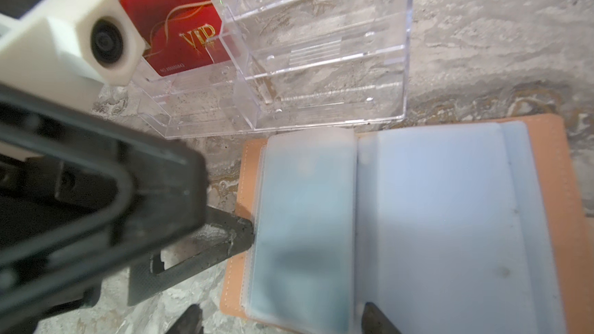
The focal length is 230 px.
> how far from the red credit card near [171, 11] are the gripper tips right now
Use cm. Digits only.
18.5
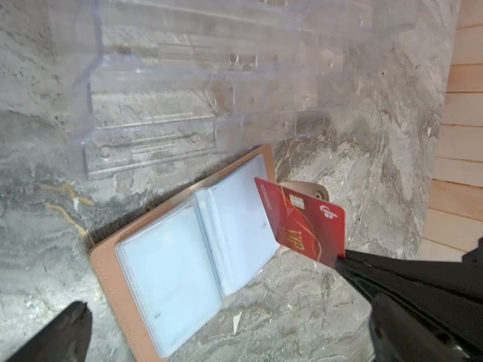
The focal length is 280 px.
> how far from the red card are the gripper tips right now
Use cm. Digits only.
12.3
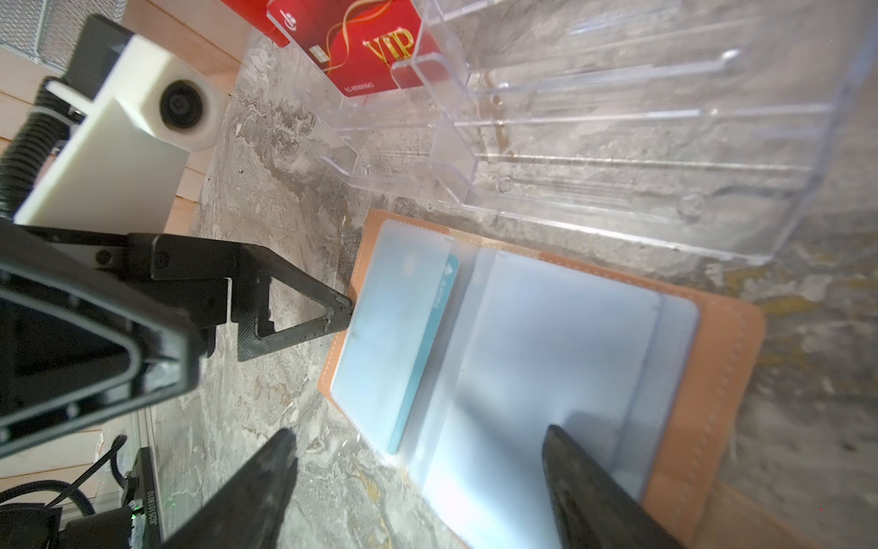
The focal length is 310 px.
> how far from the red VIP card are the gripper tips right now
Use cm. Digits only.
15.8
